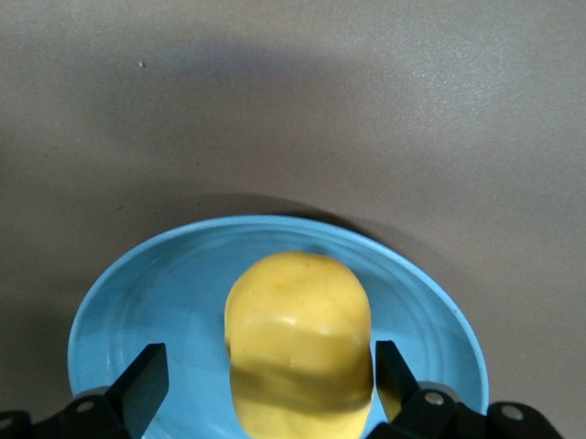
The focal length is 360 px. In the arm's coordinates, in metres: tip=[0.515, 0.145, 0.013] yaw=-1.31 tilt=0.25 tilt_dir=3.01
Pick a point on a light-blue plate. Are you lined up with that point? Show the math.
Light-blue plate: pixel (163, 293)
Where the gripper would land: (271, 349)
Offset right in the image ≈ -0.052 m
Offset up in the image ≈ 0.023 m
Image right, in the arm's axes = (cos(yaw), sin(yaw)) = (cos(-1.31), sin(-1.31)) = (0.258, -0.966)
Image up, in the arm's axes = (-sin(yaw), cos(yaw)) = (0.966, 0.258)
Move = offset right * image right + offset up * image up = -0.052 * (0.258, -0.966) + 0.023 * (0.966, 0.258) = (0.009, 0.056) m
Target = tip + move = (0.515, 0.145) + (0.009, 0.056) = (0.524, 0.201) m
Distance to move = sqrt(0.009^2 + 0.056^2) = 0.057 m
Lined up (within 0.02 m)? 0.057 >= 0.02, so no
